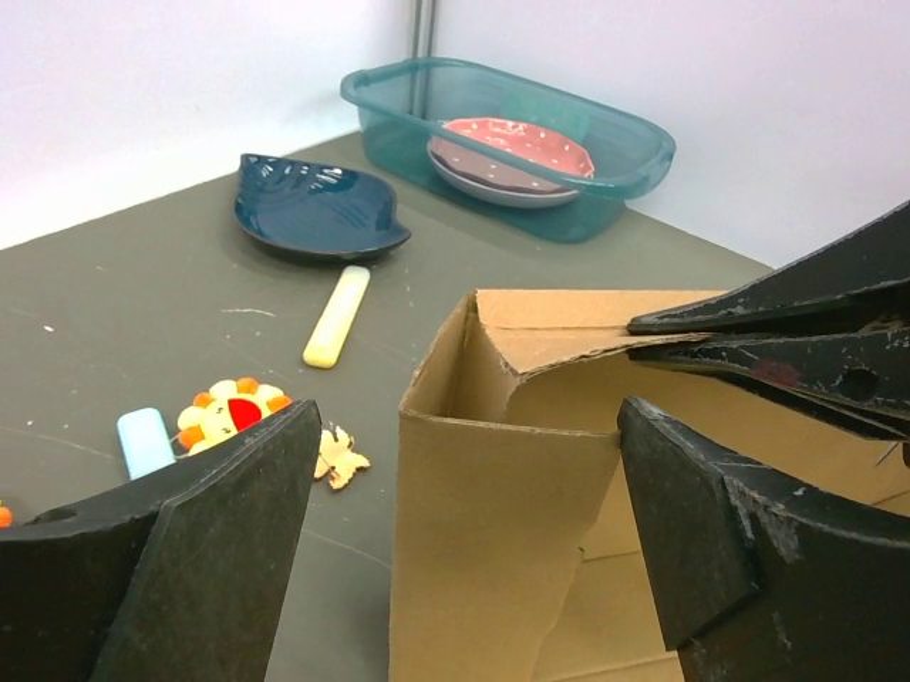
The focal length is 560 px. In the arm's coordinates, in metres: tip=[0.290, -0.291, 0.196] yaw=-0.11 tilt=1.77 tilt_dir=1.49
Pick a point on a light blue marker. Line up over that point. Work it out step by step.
Light blue marker: at (144, 439)
Going straight down, the gripper lands at: (423, 678)
Gap right in the picture ≈ -0.170 m
Gap up in the picture ≈ 0.106 m
Picture right, in the arm's axes = (cos(yaw), sin(yaw)) = (cos(-0.11), sin(-0.11)) = (0.994, -0.110)
Picture up, in the arm's axes = (-sin(yaw), cos(yaw)) = (0.110, 0.994)
Move = gap right * picture right + gap up * picture up = -0.170 * (0.994, -0.110) + 0.106 * (0.110, 0.994) = (-0.157, 0.124) m
Goal = tip + move = (0.290, -0.291) + (-0.157, 0.124) = (0.133, -0.167) m
Length of the move = sqrt((-0.157)^2 + 0.124^2) = 0.200 m
Lined up before moving (within 0.02 m)? 0.200 >= 0.02, so no
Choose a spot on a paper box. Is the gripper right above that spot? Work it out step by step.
Paper box: at (519, 578)
Going straight down, the gripper lands at: (423, 678)
Gap right in the picture ≈ 0.024 m
Gap up in the picture ≈ -0.014 m (as if seen from straight overhead; perspective puts the point's pixel above the landing spot)
Picture right, in the arm's axes = (cos(yaw), sin(yaw)) = (cos(-0.11), sin(-0.11)) = (0.994, -0.110)
Picture up, in the arm's axes = (-sin(yaw), cos(yaw)) = (0.110, 0.994)
Move = gap right * picture right + gap up * picture up = 0.024 * (0.994, -0.110) + (-0.014) * (0.110, 0.994) = (0.022, -0.017) m
Goal = tip + move = (0.290, -0.291) + (0.022, -0.017) = (0.312, -0.308) m
Length of the move = sqrt(0.022^2 + (-0.017)^2) = 0.028 m
Lined up (within 0.02 m)? 0.028 >= 0.02, so no
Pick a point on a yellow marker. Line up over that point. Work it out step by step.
Yellow marker: at (327, 341)
Going straight down, the gripper lands at: (423, 678)
Gap right in the picture ≈ -0.086 m
Gap up in the picture ≈ 0.211 m
Picture right, in the arm's axes = (cos(yaw), sin(yaw)) = (cos(-0.11), sin(-0.11)) = (0.994, -0.110)
Picture up, in the arm's axes = (-sin(yaw), cos(yaw)) = (0.110, 0.994)
Move = gap right * picture right + gap up * picture up = -0.086 * (0.994, -0.110) + 0.211 * (0.110, 0.994) = (-0.062, 0.219) m
Goal = tip + move = (0.290, -0.291) + (-0.062, 0.219) = (0.228, -0.072) m
Length of the move = sqrt((-0.062)^2 + 0.219^2) = 0.228 m
Lined up before moving (within 0.02 m)? 0.228 >= 0.02, so no
